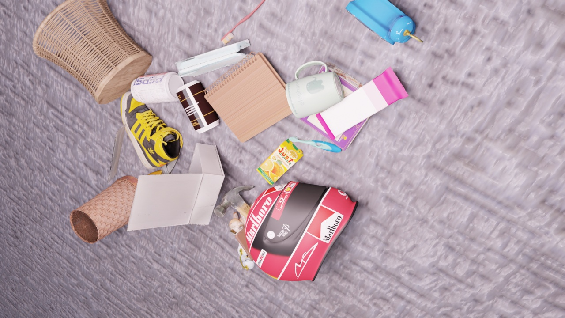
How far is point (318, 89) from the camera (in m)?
0.817
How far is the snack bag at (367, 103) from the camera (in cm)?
85.8
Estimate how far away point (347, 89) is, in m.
0.894
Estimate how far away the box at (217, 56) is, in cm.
99.4
